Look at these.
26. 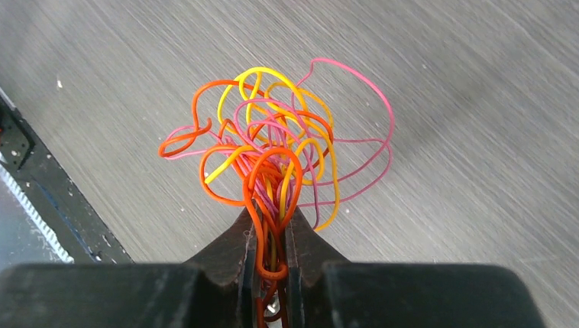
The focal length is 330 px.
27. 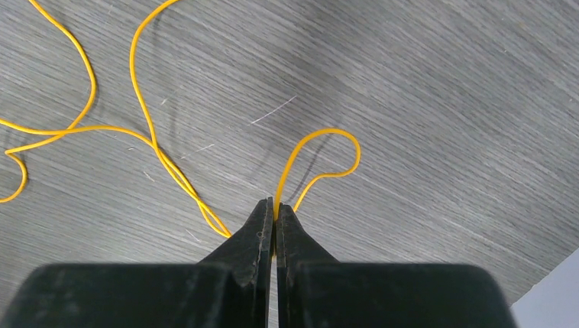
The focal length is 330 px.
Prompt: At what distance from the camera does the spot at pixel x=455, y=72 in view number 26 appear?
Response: It's roughly 289 millimetres from the lens.

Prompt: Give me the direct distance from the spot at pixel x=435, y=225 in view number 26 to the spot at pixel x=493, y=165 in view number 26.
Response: approx 73 millimetres

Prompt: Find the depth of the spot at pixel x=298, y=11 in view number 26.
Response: It's 331 millimetres away.

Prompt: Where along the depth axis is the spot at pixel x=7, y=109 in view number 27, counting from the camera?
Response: Around 167 millimetres.

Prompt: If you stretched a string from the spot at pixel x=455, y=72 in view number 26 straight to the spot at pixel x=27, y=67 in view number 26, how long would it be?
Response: roughly 584 millimetres

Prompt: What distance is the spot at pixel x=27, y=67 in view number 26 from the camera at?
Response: Its depth is about 493 millimetres.

